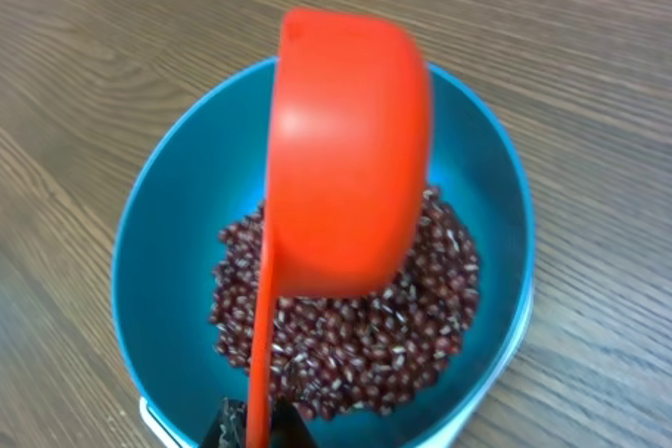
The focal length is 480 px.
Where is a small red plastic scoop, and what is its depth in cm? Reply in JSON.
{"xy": [351, 108], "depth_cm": 9.1}
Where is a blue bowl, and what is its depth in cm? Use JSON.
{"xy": [201, 182], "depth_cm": 23.8}
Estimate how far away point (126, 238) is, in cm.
21.4
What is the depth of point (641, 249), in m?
0.22
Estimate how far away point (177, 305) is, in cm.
23.2
